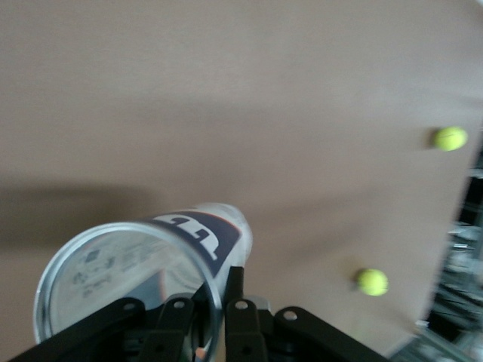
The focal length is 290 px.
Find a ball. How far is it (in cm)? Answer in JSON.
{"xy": [450, 139], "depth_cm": 80.6}
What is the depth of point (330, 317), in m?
0.772
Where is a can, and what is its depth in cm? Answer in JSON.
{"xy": [152, 259], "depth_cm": 20.6}
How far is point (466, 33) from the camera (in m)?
0.784
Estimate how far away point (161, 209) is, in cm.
40.6
